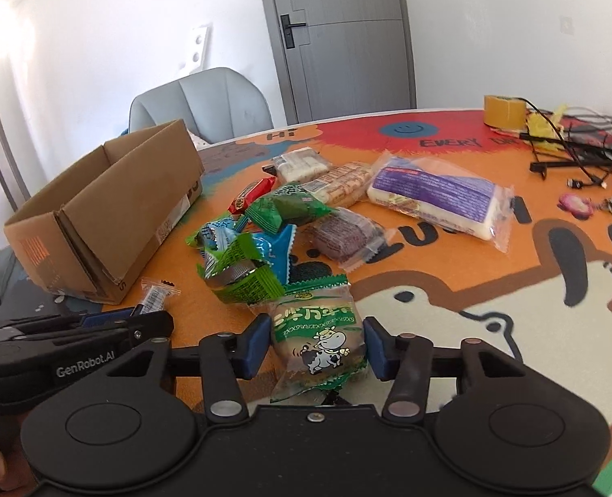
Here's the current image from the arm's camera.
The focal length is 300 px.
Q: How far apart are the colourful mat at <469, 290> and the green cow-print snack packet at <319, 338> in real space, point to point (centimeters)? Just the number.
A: 11.6
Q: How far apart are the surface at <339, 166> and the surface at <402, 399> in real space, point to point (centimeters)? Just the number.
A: 32.5
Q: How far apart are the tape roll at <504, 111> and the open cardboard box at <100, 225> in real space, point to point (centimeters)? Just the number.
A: 55.0
